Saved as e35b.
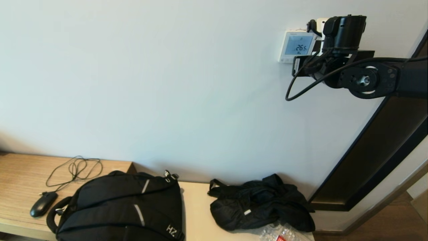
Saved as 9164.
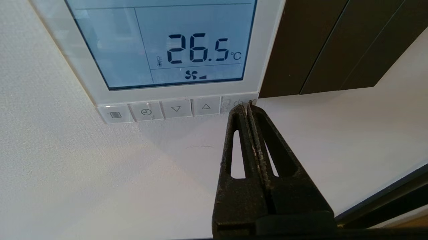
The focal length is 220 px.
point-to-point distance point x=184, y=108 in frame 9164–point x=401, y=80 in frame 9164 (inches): 6
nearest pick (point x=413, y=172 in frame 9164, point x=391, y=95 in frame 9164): point x=391, y=95 in frame 9164
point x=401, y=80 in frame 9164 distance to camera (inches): 6
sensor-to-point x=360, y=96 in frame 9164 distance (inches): 6
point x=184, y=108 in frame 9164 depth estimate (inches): 4
